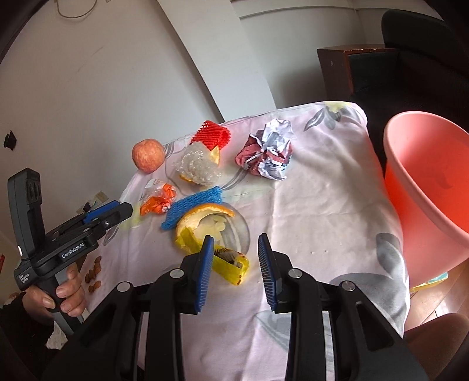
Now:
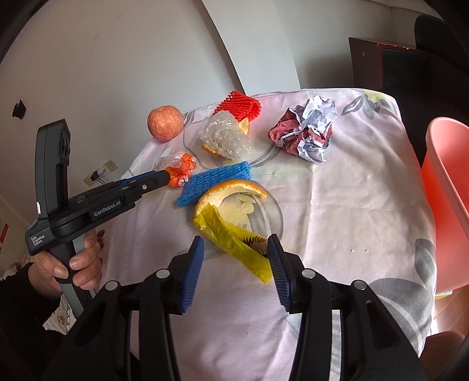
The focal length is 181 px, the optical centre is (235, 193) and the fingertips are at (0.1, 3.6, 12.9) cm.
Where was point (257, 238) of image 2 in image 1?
[223, 249]
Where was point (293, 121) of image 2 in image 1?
[255, 145]
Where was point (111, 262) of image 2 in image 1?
[109, 283]
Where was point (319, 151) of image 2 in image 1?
[277, 170]
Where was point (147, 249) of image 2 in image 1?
[139, 269]
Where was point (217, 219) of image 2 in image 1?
[192, 238]
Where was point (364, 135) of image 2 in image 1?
[324, 147]
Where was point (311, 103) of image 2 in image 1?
[268, 126]
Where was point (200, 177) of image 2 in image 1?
[180, 203]
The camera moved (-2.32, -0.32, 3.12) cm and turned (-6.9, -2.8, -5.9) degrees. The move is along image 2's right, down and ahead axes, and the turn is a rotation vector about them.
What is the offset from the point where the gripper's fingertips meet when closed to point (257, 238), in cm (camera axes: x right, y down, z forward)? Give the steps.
Match in image 1: (223, 249)
Lens distortion: small
Corrected for the turn = (223, 249) rotated by (6.9, 2.8, 5.9) degrees = (228, 225)
Parallax in x = 228 - 257 = -29 px
Pixels from centre = 228 - 235 = -7 px
Depth = (focal length · move right - pixels from centre · move ahead) / parallax = (181 · (-2.32) - (-7) · 3.12) / (-29) = (-419.92 - (-21.84)) / (-29) = -398.08 / (-29) = 13.7 cm
Right of the camera = (x - centre x) · depth / focal length = (257 - 235) · 13.7 / 181 = 1.7 cm
Down from the camera = (y - centre y) · depth / focal length = (238 - 193) · 13.7 / 181 = 3.4 cm
From the fingertips = (right, down, depth) - fingertips = (1.7, 3.4, 13.7) - (0.1, 3.6, 12.9) = (1.6, -0.2, 0.8) cm
Between the fingers? maybe
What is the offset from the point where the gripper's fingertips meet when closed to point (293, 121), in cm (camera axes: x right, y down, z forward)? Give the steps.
Match in image 1: (255, 145)
Lens distortion: too large to triangulate
Depth ≈ 19.9 cm
Right of the camera ≈ 7.0 cm
Down from the camera ≈ -8.7 cm
From the fingertips = (right, down, depth) - fingertips = (7.0, -8.7, 19.9) - (0.1, 3.6, 12.9) = (6.9, -12.3, 7.0) cm
Between the fingers? no
